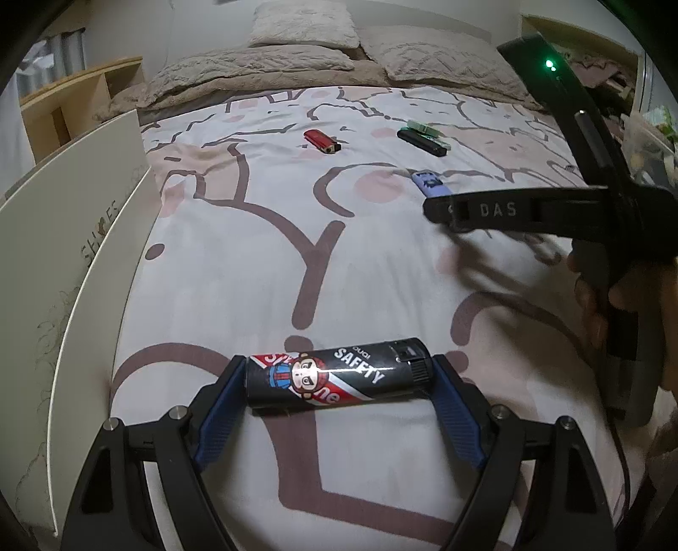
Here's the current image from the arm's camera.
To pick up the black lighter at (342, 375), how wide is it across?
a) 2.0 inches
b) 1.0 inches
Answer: b) 1.0 inches
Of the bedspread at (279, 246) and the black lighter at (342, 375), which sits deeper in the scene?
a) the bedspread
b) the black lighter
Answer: a) the bedspread
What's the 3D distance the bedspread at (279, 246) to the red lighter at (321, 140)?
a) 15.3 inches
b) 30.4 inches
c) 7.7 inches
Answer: c) 7.7 inches
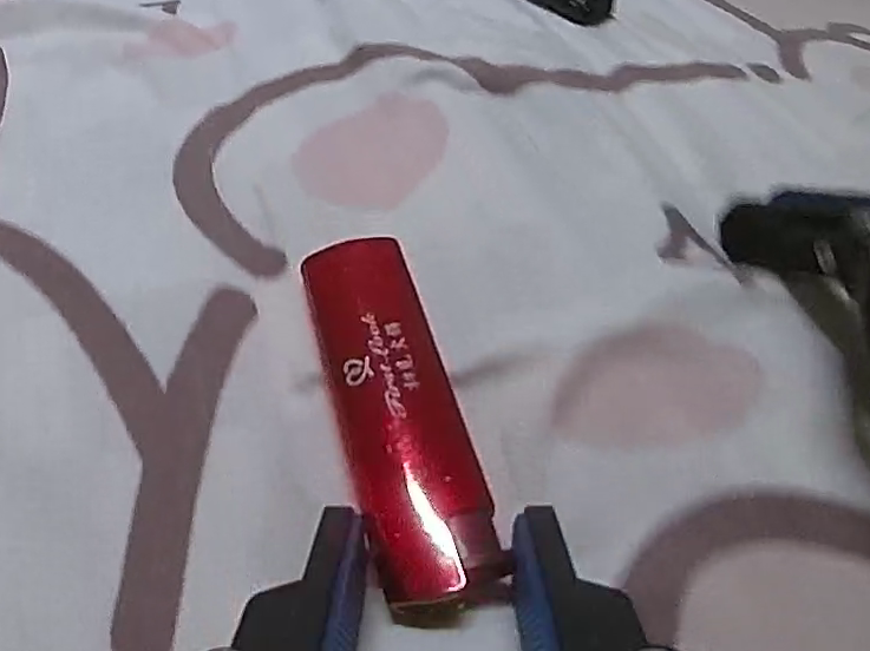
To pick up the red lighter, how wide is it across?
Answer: 0.8 inches.
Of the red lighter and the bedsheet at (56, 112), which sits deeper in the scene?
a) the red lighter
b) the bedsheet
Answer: b) the bedsheet
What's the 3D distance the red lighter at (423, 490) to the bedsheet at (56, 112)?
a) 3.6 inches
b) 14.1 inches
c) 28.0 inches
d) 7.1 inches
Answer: d) 7.1 inches
